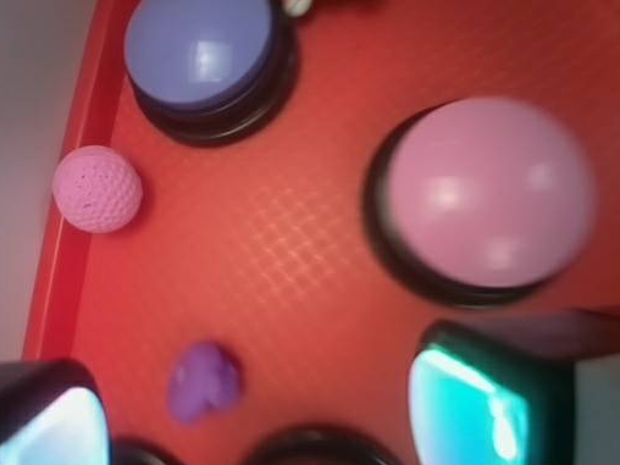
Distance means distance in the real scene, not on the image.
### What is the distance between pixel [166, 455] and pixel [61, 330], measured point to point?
About 8.1 cm apart.

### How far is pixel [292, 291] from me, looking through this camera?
Pixel [292, 291] sits about 18.5 cm away.

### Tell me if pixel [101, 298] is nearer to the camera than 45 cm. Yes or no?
yes

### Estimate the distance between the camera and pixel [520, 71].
It's roughly 19.3 cm from the lens.

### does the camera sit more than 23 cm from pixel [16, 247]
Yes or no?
no

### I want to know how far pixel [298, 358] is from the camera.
Pixel [298, 358] sits about 18.1 cm away.

